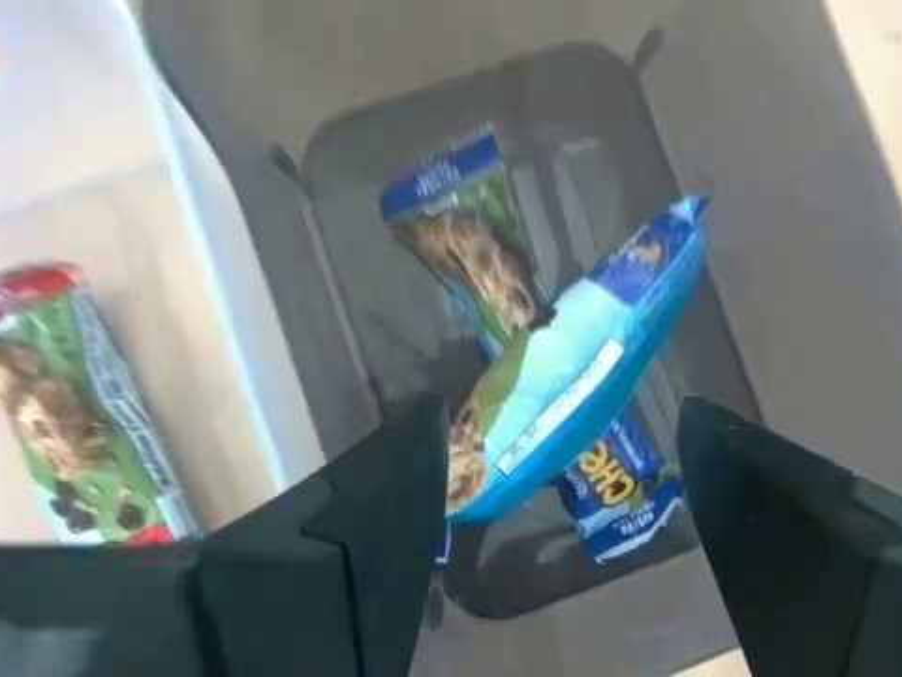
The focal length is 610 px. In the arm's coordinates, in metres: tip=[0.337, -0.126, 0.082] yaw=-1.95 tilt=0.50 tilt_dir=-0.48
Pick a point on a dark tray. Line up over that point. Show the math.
Dark tray: at (728, 245)
Going straight down, the gripper lands at: (531, 436)
Error right in the picture ≈ 0.067 m
Error up in the picture ≈ 0.060 m
Picture right, in the arm's axes = (cos(yaw), sin(yaw)) = (cos(-1.95), sin(-1.95)) = (-0.370, -0.929)
Picture up, in the arm's axes = (-sin(yaw), cos(yaw)) = (0.929, -0.370)
Move = error right * picture right + error up * picture up = 0.067 * (-0.370, -0.929) + 0.060 * (0.929, -0.370) = (0.031, -0.084) m
New position = tip + move = (0.337, -0.126) + (0.031, -0.084) = (0.368, -0.210) m
Distance to move = sqrt(0.031^2 + (-0.084)^2) = 0.090 m
Lined up already (within 0.02 m)? 0.090 >= 0.02, so no
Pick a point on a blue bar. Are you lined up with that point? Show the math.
Blue bar: at (589, 377)
Going straight down, the gripper lands at: (531, 436)
Error right in the picture ≈ 0.015 m
Error up in the picture ≈ 0.016 m
Picture right, in the arm's axes = (cos(yaw), sin(yaw)) = (cos(-1.95), sin(-1.95)) = (-0.370, -0.929)
Picture up, in the arm's axes = (-sin(yaw), cos(yaw)) = (0.929, -0.370)
Move = error right * picture right + error up * picture up = 0.015 * (-0.370, -0.929) + 0.016 * (0.929, -0.370) = (0.009, -0.020) m
New position = tip + move = (0.337, -0.126) + (0.009, -0.020) = (0.346, -0.146) m
Distance to move = sqrt(0.009^2 + (-0.020)^2) = 0.022 m
Lined up (within 0.02 m)? 0.022 >= 0.02, so no
